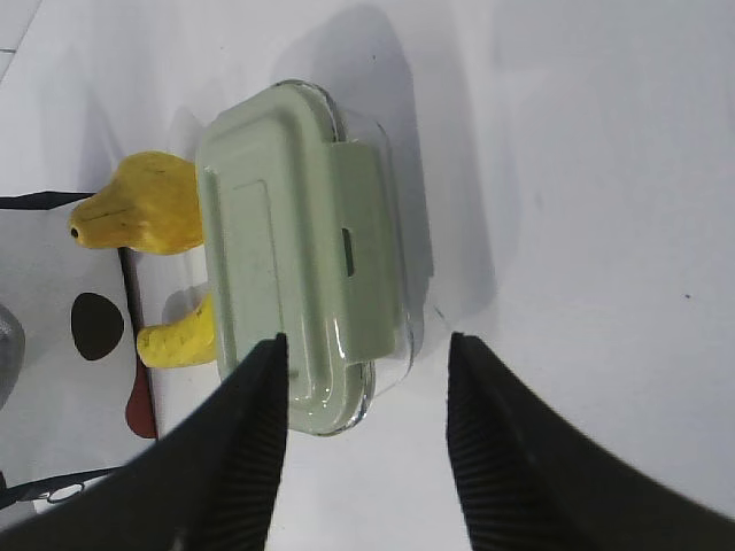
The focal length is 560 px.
**Estimate the camera's range to the surface at (633, 319). No need to be exact.**
The camera depth at the surface at (633, 319) is 0.20 m.

**Distance of the surface at (578, 502) from the lens? No need to be exact.**
The surface at (578, 502) has a depth from the camera of 0.06 m.

**If you measured from the camera, would the surface at (614, 222) or the surface at (253, 254) be closer?**
Measured from the camera, the closer of the surface at (614, 222) and the surface at (253, 254) is the surface at (614, 222).

**Compare the surface at (230, 341) with the surface at (541, 294): which one is closer to the camera?**
In the comparison between the surface at (230, 341) and the surface at (541, 294), the closer to the camera is the surface at (541, 294).

**is the surface at (458, 313) further away than 0.5 m from cam
Reply YES or NO.**
NO

**Distance, the surface at (614, 222) to the surface at (458, 313)? No need to be exact.**
The surface at (614, 222) and the surface at (458, 313) sit about 0.08 m from each other.

